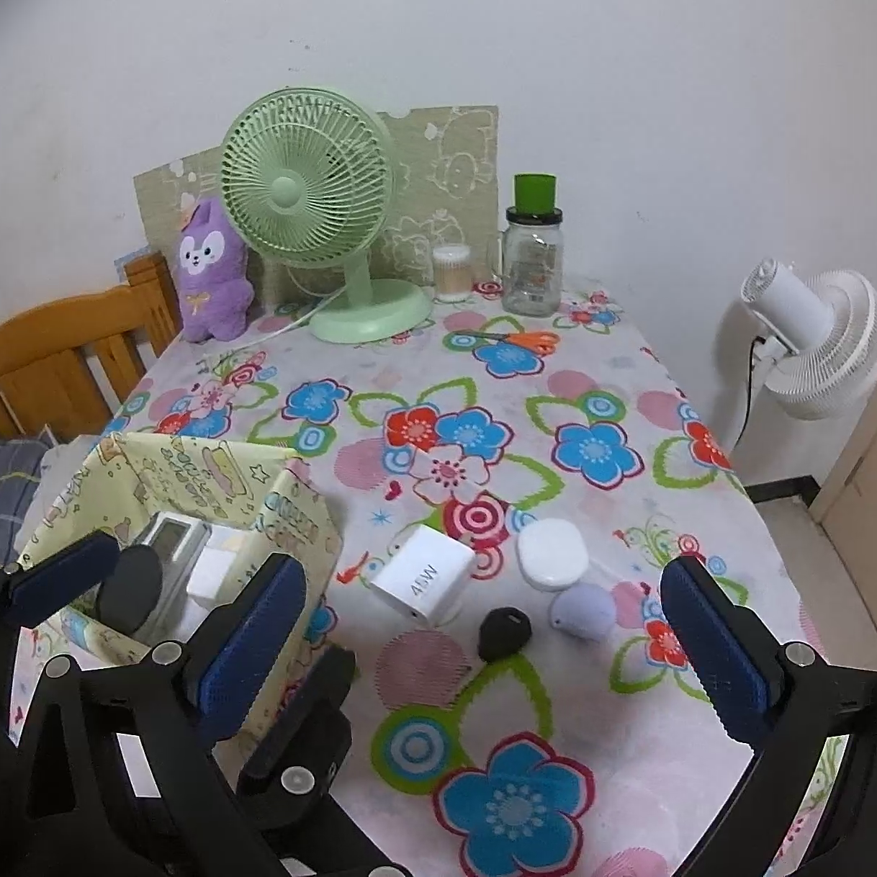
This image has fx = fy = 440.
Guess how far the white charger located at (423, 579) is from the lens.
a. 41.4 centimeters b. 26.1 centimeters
b.

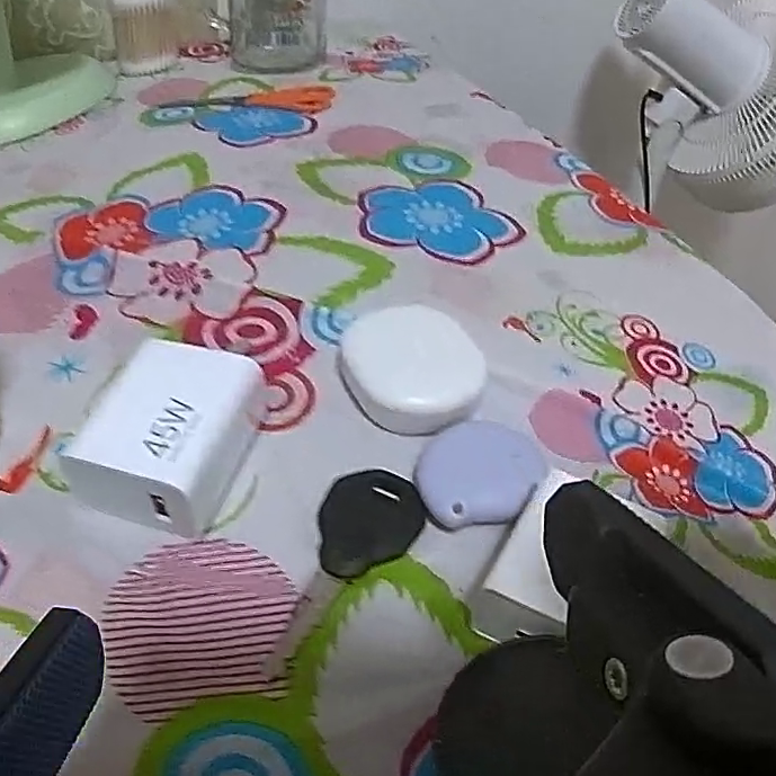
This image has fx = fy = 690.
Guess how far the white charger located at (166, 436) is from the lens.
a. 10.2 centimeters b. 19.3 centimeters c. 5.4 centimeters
b.

